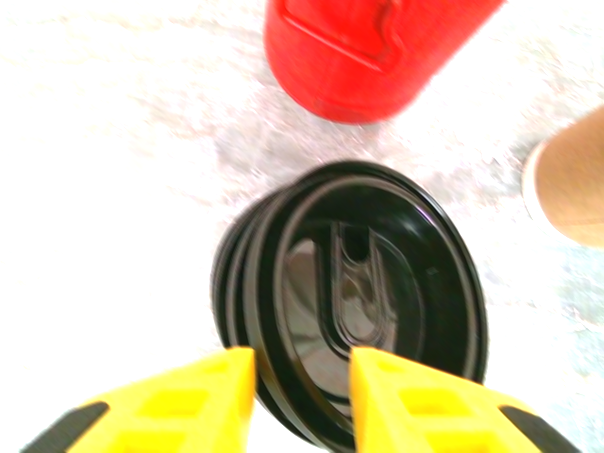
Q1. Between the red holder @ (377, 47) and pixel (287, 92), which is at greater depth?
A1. pixel (287, 92)

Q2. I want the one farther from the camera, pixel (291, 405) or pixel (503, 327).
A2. pixel (503, 327)

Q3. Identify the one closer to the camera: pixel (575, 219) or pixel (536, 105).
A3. pixel (575, 219)

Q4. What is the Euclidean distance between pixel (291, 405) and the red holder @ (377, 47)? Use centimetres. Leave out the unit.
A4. 11.1

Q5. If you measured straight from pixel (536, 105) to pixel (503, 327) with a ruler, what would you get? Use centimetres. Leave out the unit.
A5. 12.6

